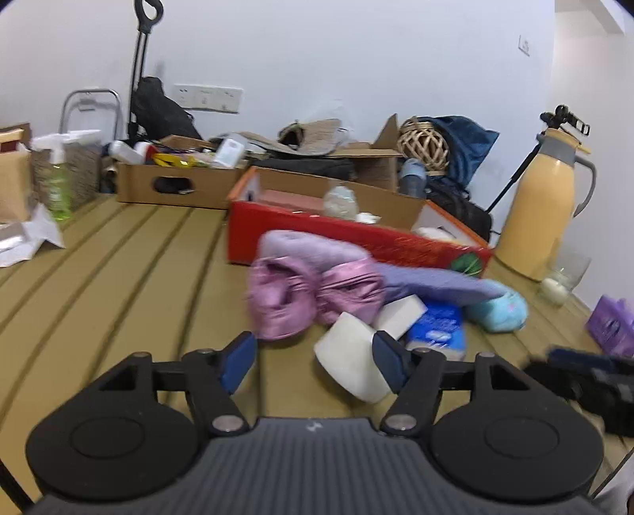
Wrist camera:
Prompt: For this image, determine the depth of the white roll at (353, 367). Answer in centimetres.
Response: Approximately 17.5 cm

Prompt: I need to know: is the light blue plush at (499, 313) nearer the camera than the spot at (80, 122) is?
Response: Yes

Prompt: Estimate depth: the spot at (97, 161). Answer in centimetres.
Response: Approximately 39.1 cm

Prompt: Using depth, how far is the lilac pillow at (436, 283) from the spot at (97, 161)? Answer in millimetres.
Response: Approximately 552 mm

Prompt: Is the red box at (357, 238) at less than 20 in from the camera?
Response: Yes

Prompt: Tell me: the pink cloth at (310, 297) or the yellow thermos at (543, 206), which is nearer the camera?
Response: The pink cloth

